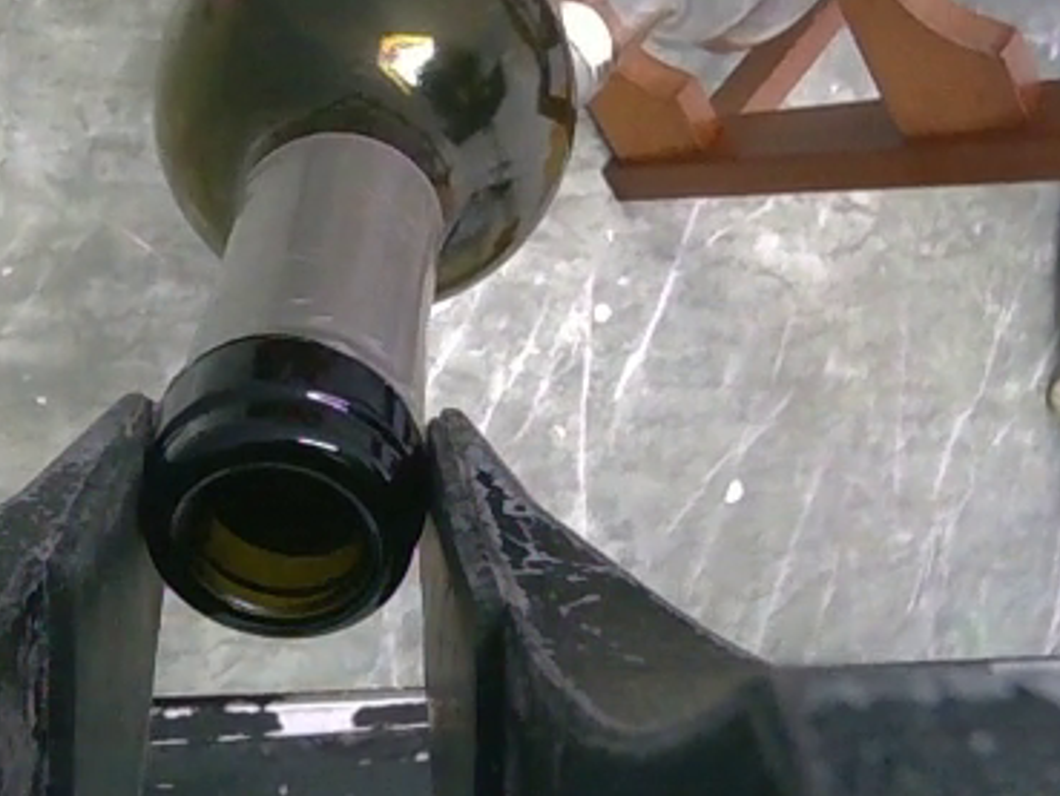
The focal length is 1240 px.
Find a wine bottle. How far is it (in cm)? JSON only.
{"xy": [369, 61], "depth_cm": 18.3}
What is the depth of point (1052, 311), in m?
0.653
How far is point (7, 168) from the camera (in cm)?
32.9
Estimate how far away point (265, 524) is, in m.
0.111
